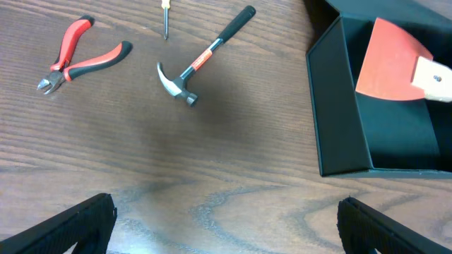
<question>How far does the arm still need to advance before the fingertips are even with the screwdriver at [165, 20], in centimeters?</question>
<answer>Roughly 27 centimeters</answer>
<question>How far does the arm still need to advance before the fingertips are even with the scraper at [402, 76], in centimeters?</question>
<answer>Roughly 17 centimeters</answer>
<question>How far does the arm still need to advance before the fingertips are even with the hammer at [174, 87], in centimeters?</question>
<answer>Roughly 20 centimeters</answer>
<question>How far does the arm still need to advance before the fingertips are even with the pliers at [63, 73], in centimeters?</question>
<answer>Roughly 18 centimeters</answer>
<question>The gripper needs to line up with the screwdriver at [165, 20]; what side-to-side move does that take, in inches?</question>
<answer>Left 3 inches</answer>
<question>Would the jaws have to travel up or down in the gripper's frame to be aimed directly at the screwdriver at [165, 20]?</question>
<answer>Up</answer>
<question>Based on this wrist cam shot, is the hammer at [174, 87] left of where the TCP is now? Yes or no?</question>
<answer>Yes</answer>
